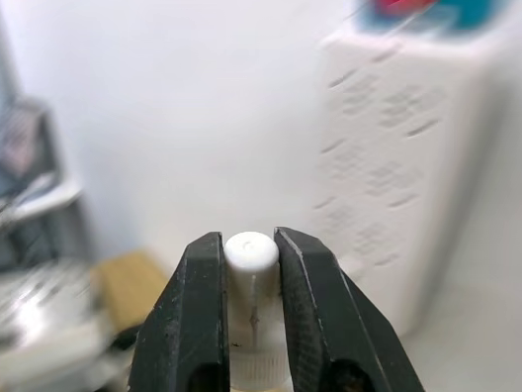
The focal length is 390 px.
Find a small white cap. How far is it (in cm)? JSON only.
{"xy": [251, 263], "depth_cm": 8.8}
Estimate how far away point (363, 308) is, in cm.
6.7
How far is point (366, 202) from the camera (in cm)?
21.2
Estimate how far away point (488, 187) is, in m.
0.189
